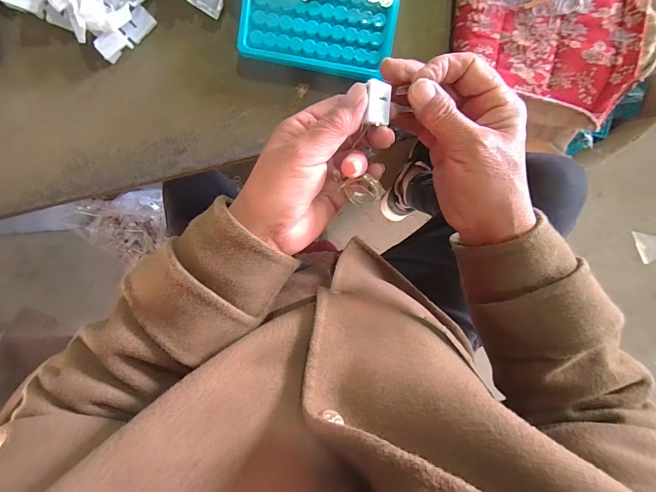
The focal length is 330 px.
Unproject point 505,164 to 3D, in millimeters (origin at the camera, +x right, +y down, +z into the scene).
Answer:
(113, -52, 208)

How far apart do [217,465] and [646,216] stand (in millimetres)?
1410

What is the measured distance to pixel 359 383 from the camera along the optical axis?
206mm

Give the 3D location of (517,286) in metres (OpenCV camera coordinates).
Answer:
(0.137, 0.030, 0.235)

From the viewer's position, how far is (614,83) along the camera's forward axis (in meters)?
0.289

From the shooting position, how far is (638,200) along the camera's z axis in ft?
3.385

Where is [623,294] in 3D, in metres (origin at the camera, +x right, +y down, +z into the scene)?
(0.996, 0.164, 1.096)

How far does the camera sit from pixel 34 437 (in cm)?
19.2

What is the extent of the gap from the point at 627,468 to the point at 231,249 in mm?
275

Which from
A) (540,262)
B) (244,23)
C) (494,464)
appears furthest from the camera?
(244,23)

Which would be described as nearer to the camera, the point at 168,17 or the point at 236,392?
the point at 236,392

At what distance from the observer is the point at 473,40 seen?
283mm

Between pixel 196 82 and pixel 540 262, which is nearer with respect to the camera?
pixel 540 262

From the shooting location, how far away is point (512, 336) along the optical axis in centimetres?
25.4

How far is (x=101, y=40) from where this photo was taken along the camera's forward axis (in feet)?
0.900

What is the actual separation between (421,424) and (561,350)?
13.1cm

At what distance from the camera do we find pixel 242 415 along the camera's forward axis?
0.644 ft

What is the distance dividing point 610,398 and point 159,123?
431mm

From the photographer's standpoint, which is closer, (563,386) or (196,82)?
(563,386)

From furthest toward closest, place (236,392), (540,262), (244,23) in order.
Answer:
(244,23) → (540,262) → (236,392)

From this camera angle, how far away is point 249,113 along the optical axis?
30.0cm

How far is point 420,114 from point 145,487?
258mm

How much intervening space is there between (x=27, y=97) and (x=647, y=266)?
5.091ft
